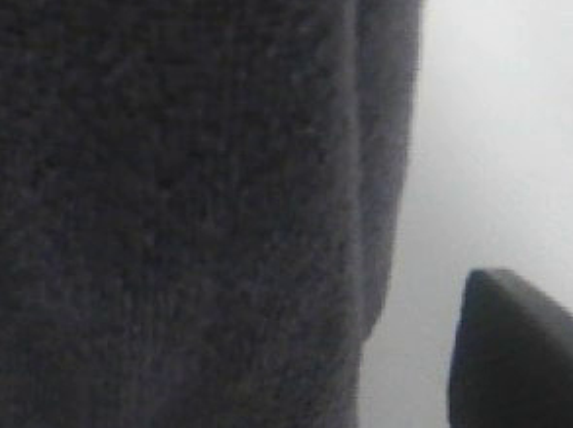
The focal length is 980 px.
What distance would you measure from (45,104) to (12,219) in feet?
0.053

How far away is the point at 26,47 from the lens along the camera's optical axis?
0.094 m

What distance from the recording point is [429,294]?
0.239 metres

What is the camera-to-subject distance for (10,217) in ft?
0.352

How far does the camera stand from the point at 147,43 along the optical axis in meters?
0.093

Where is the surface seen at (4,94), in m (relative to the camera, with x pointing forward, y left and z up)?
(0.097, 0.029, 0.012)

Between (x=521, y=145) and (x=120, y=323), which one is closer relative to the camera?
(x=120, y=323)

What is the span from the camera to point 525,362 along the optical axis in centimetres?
10.5

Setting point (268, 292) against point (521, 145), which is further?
point (521, 145)

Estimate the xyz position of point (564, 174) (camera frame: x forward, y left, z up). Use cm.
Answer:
(26.3, -7.1, 1.1)

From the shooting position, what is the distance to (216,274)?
0.114 metres

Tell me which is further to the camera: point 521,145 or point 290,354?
point 521,145

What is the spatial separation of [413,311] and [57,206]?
0.465 ft

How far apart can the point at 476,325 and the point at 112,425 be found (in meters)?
0.049

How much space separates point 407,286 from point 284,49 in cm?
15.1

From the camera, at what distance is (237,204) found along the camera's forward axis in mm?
107

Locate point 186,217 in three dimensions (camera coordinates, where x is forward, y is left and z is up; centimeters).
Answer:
(10.8, 1.1, 0.0)

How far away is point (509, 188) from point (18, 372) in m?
0.165

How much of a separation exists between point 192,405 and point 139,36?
5.6cm

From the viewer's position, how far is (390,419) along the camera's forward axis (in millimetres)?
221

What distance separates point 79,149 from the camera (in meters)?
0.102
